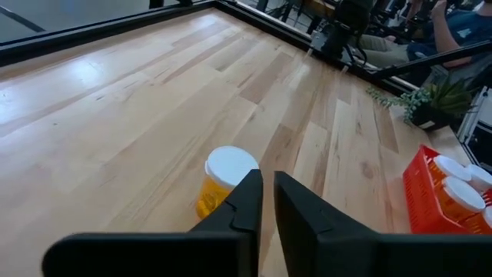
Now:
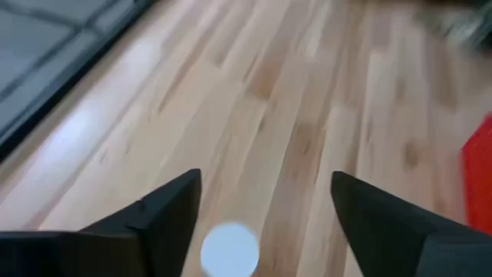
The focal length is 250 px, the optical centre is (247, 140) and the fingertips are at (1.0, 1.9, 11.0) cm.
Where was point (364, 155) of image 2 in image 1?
[332, 160]
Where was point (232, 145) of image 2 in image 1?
[224, 124]
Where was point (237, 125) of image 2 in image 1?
[231, 112]
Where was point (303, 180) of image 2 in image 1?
[284, 163]
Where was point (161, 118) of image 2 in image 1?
[163, 88]
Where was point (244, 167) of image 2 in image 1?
[234, 141]
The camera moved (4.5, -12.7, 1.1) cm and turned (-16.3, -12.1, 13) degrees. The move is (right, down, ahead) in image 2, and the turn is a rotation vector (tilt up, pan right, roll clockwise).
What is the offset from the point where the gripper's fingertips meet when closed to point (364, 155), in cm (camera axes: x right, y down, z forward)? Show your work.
Same point in image 1: (332, 160)
Lens distortion: small
Corrected for the turn = (332, 160) rotated by (16.3, 12.1, -13) degrees = (394, 57)
Parallax in y = 57 − 155 = -98 px
Pixels from centre = 57 − 140 = -83 px
Depth = (focal length × move down − pixels from centre × move ahead) / parallax = (250 × (-12.7) − (-83) × 1.1) / (-98) = (-3175 − (-91.3)) / (-98) = -3083.7 / (-98) = 31.5 cm
Right of the camera = (x − centre x) × depth / focal length = (364 − 247) × 31.5 / 250 = 14.7 cm
Down from the camera = (y − centre y) × depth / focal length = (155 − 140) × 31.5 / 250 = 1.9 cm
Offset = (right, down, depth) − fingertips = (14.7, 1.9, 31.5) − (1.0, 1.9, 11.0) = (13.7, 0.0, 20.5) cm
Between the fingers? no
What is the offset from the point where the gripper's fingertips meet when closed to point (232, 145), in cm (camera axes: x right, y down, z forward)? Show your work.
Same point in image 1: (224, 124)
Lens distortion: small
Corrected for the turn = (224, 124) rotated by (16.3, 12.1, -13) degrees = (265, 49)
Parallax in y = 49 − 145 = -96 px
Pixels from centre = 49 − 140 = -91 px
Depth = (focal length × move down − pixels from centre × move ahead) / parallax = (250 × (-12.7) − (-91) × 1.1) / (-96) = (-3175 − (-100.1)) / (-96) = -3074.9 / (-96) = 32.0 cm
Right of the camera = (x − centre x) × depth / focal length = (232 − 247) × 32.0 / 250 = -1.9 cm
Down from the camera = (y − centre y) × depth / focal length = (145 − 140) × 32.0 / 250 = 0.6 cm
Offset = (right, down, depth) − fingertips = (-1.9, 0.6, 32.0) − (1.0, 1.9, 11.0) = (-2.9, -1.3, 21.0) cm
Between the fingers? no
